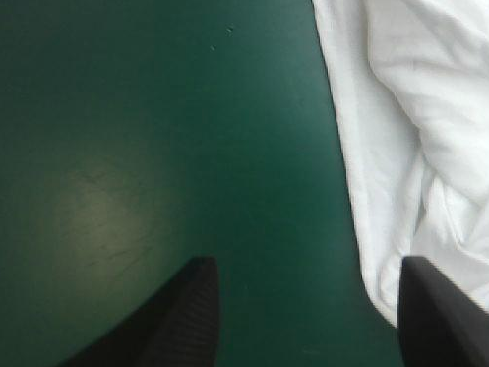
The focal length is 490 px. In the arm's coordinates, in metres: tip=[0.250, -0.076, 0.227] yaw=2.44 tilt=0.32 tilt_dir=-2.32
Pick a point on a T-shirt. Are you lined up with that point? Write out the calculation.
T-shirt: at (468, 118)
Where the gripper would land: (306, 207)
Offset right in the picture ≈ 0.082 m
Offset up in the picture ≈ 0.046 m
Picture right, in the arm's axes = (cos(yaw), sin(yaw)) = (cos(2.44), sin(2.44)) = (-0.764, 0.645)
Picture up, in the arm's axes = (-sin(yaw), cos(yaw)) = (-0.645, -0.764)
Move = offset right * picture right + offset up * picture up = 0.082 * (-0.764, 0.645) + 0.046 * (-0.645, -0.764) = (-0.092, 0.018) m
Goal = tip + move = (0.250, -0.076) + (-0.092, 0.018) = (0.158, -0.058) m
Distance to move = sqrt((-0.092)^2 + 0.018^2) = 0.094 m
Lined up (within 0.02 m)? 0.094 >= 0.02, so no
